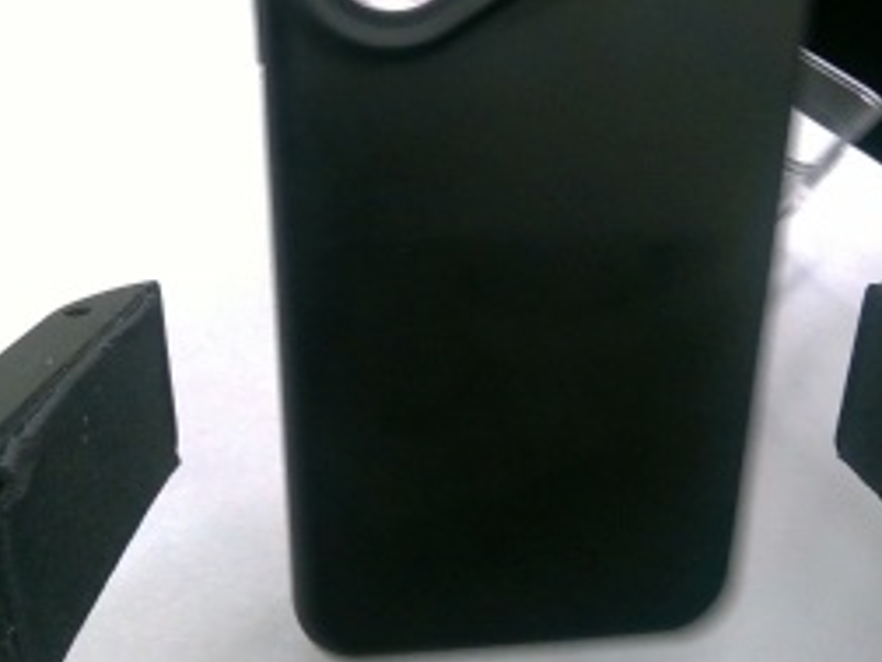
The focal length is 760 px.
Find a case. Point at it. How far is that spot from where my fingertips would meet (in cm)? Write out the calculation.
Where the fingertips would meet: at (495, 322), depth ≈ 11.2 cm
Case: at (509, 292), depth ≈ 11.5 cm
Forward = object depth − fingertip depth = 11.5 − 11.2 = 0.3 cm
Right of the fingertips ≈ 0.2 cm
Down from the fingertips ≈ -0.4 cm
Total distance = √(forward² + right² + down²) = √(0.3² + 0.2² + (-0.4)²) = 0.5 cm
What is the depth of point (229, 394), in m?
0.208
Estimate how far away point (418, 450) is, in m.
0.119
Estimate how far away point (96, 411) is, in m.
0.080
